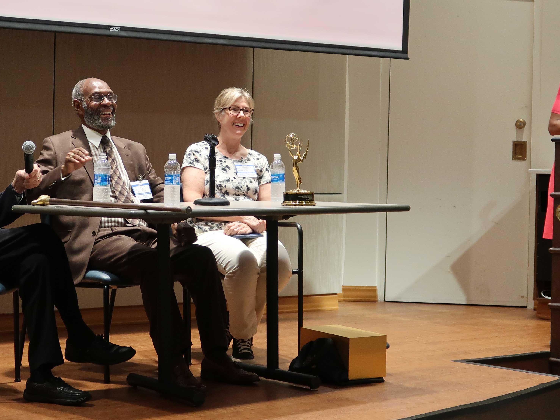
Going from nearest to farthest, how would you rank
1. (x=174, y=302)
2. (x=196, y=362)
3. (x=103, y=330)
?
(x=174, y=302)
(x=196, y=362)
(x=103, y=330)

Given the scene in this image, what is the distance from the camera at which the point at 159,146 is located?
4373 millimetres

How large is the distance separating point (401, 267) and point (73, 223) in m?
2.97

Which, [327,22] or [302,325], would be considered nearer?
[302,325]

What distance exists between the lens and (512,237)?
532cm

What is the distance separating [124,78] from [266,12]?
0.86 m

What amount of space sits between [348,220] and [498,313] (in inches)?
44.9

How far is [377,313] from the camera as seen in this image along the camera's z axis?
4.99 meters

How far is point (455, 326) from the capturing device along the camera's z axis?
15.0 feet

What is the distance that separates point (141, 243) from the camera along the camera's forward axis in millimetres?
3060

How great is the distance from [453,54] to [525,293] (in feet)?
5.48

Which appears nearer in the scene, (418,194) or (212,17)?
(212,17)

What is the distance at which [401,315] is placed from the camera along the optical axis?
4.92 m

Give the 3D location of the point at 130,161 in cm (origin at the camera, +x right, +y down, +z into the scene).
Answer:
(-62, -20, 333)

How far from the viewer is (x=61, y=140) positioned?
321 cm

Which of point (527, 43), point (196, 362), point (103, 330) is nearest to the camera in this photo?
point (196, 362)

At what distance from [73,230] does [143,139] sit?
4.59 feet

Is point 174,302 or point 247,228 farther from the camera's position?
point 247,228

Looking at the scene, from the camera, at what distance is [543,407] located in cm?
307

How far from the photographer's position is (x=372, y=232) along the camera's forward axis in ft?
17.8

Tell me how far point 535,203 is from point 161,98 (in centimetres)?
251

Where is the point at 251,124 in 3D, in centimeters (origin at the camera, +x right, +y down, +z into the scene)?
(-17, -51, 476)

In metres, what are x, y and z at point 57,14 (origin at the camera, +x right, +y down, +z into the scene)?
(-1.06, -0.94, 3.83)
